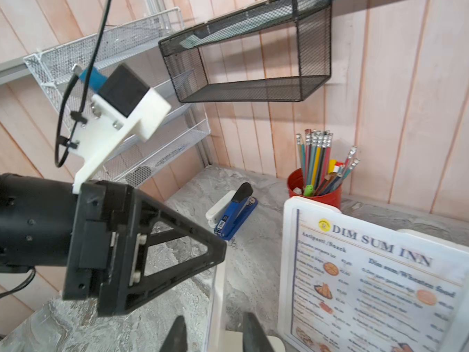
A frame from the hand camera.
Robot self-check: advance 180 millimetres in gripper direction; still short of the floppy SPECIAL MENU at (384, 294)?
no
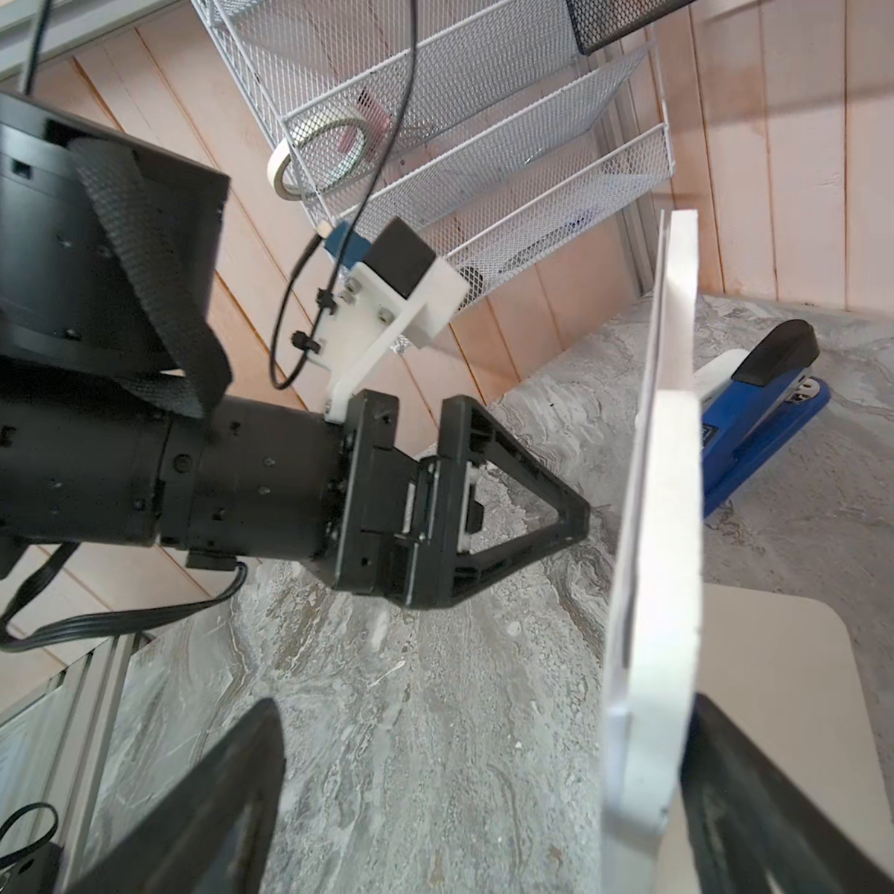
Robot self-check: advance 100 millimetres in gripper direction; still short of the blue stapler?
yes
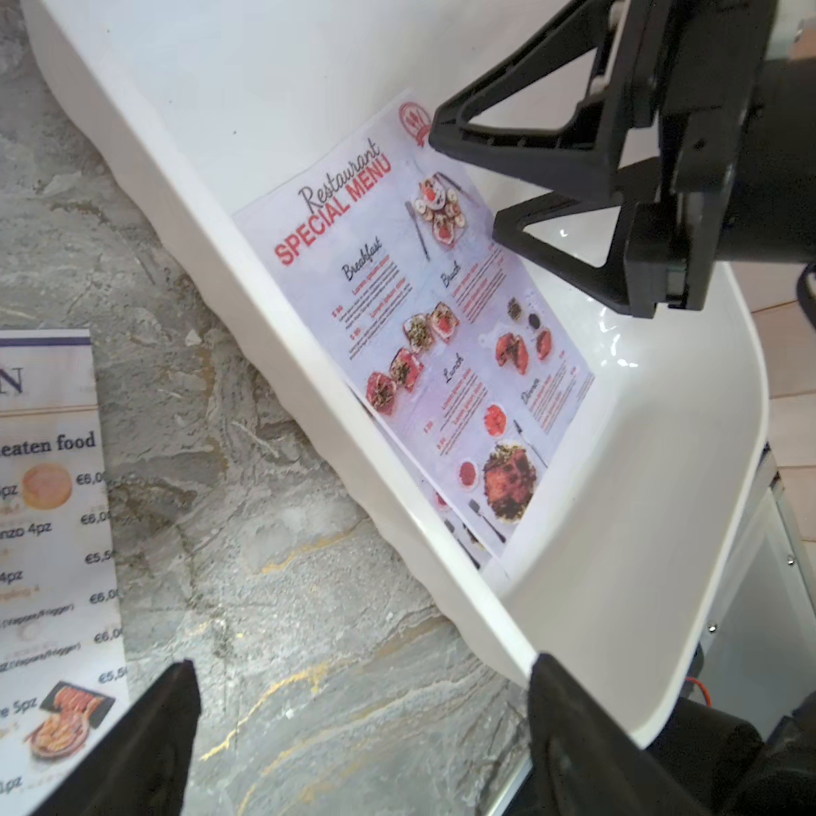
Robot self-check: advance 100 millimetres in gripper direction; still short of the SPECIAL MENU sheet at (425, 307)?
yes
